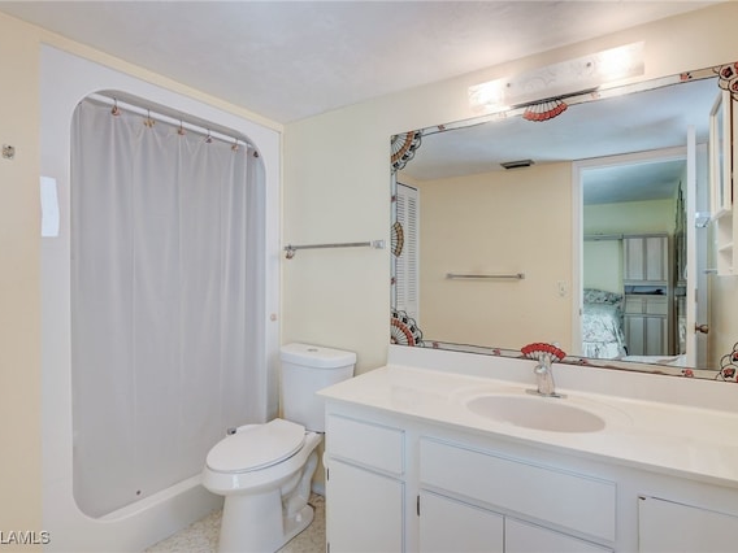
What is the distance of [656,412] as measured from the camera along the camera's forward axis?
1.27 m

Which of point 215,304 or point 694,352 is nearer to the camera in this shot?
point 694,352

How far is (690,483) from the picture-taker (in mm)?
922

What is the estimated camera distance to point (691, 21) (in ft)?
4.25

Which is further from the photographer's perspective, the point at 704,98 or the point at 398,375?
the point at 398,375

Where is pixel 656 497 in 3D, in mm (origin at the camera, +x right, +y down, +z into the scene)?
(721, 554, 954)

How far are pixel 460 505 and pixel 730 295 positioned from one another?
113 centimetres

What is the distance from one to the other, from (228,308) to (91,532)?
1.09 metres

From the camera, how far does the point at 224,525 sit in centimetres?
170

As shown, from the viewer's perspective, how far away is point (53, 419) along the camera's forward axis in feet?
5.02

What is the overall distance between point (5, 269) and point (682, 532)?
221 centimetres

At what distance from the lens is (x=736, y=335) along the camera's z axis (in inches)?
48.6

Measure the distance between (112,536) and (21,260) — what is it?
1.21m

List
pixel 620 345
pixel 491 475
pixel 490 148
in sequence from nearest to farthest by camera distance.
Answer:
1. pixel 491 475
2. pixel 620 345
3. pixel 490 148

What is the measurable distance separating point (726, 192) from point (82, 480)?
8.70ft

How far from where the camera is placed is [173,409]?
1.93 metres

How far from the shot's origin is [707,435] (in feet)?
3.58

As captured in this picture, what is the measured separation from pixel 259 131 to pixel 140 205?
2.68 feet

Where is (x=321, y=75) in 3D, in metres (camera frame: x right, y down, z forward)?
(-0.22, -0.92, 1.78)

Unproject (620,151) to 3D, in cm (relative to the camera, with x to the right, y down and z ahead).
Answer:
(94, -47, 143)

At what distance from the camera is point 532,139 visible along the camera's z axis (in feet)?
5.26

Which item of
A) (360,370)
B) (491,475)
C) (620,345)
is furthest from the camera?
(360,370)
